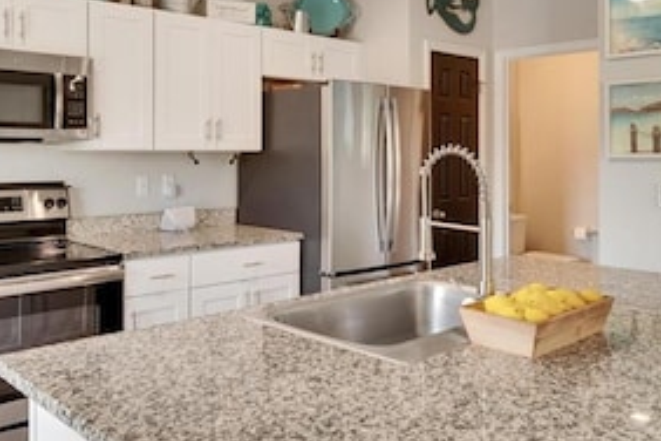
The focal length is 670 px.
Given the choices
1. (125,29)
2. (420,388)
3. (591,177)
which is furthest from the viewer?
(591,177)

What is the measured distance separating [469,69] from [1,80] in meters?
3.17

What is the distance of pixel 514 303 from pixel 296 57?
271 cm

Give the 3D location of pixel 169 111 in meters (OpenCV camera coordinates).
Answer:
(-0.83, -0.56, 3.29)

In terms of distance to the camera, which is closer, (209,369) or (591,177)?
(209,369)

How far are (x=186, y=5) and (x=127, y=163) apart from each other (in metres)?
0.90

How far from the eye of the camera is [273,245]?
3.44 m

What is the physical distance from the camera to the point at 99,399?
44.5 inches

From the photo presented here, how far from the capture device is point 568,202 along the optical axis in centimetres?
664

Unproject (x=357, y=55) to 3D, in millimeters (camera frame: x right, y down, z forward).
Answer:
(158, -1095, 4334)

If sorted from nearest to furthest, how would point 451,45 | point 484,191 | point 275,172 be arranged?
point 484,191 < point 275,172 < point 451,45

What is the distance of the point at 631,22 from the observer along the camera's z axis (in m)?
3.73

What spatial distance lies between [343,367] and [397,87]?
2723 millimetres

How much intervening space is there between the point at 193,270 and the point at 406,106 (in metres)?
1.62

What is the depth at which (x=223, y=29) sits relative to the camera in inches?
137

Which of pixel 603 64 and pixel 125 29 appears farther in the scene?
pixel 603 64

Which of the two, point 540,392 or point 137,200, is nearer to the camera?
point 540,392

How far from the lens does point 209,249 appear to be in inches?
123

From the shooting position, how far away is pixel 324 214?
352 centimetres

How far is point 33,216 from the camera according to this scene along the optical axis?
306 cm

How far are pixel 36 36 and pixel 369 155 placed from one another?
5.98 ft

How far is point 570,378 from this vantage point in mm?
1341

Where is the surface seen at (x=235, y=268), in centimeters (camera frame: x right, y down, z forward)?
(-48, 23, 328)
